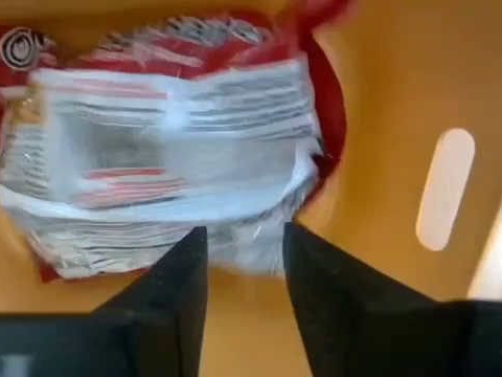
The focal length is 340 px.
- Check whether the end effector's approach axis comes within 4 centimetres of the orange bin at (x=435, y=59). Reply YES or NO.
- NO.
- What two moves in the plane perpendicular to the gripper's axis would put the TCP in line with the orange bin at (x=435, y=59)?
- Right by 6.5 centimetres, up by 5.6 centimetres.
